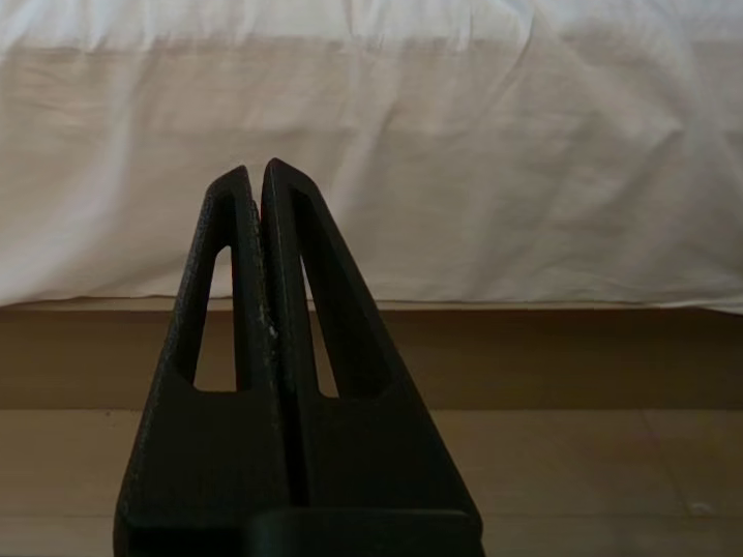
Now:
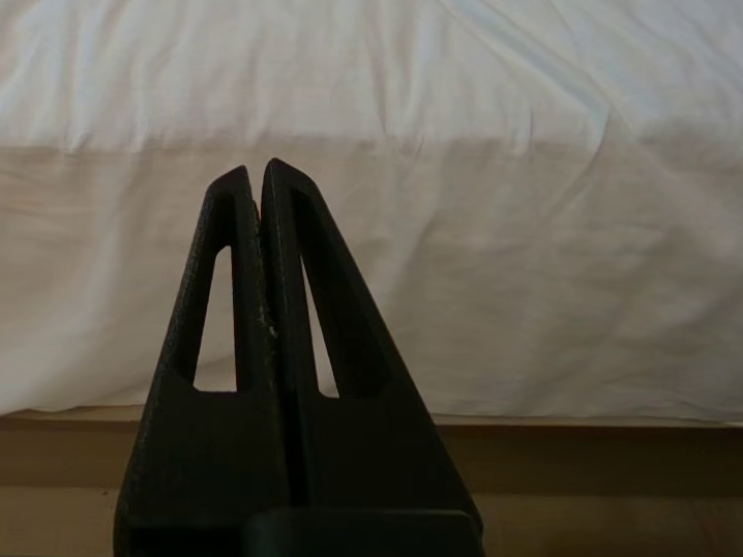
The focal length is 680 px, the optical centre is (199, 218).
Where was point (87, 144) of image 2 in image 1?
[104, 45]
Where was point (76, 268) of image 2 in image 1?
[92, 157]
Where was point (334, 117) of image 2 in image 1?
[309, 21]
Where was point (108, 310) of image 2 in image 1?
[119, 195]
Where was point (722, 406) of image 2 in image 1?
[645, 286]
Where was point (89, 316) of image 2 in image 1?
[103, 201]
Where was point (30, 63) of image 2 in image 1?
out of view
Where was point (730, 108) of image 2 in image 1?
[633, 10]
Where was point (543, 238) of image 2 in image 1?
[484, 125]
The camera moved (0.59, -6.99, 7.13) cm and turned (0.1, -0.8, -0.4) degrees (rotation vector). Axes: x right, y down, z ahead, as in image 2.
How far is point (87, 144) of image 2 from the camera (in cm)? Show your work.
Match in image 1: (104, 45)
Lens distortion: small
With the camera's turn undone = (104, 45) rotated by (-0.1, 0.8, 0.4) degrees = (115, 46)
Disparity in y = 46 - 144 = -98 px
Pixels from centre = 46 - 218 = -172 px
Depth = (focal length * move down - pixels from centre * move ahead) / disparity = (680 * (-6.99) - (-172) * 7.13) / (-98) = (-4753.2 - (-1226.36)) / (-98) = -3526.84 / (-98) = 36.0 cm
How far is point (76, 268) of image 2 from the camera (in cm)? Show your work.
Match in image 1: (92, 157)
Lens distortion: small
With the camera's turn undone = (92, 157) rotated by (-0.1, 0.8, 0.4) degrees = (102, 158)
Disparity in y = 158 - 268 = -110 px
Pixels from centre = 158 - 218 = -60 px
Depth = (focal length * move down - pixels from centre * move ahead) / disparity = (680 * (-6.99) - (-60) * 7.13) / (-110) = (-4753.2 - (-427.8)) / (-110) = -4325.4 / (-110) = 39.3 cm
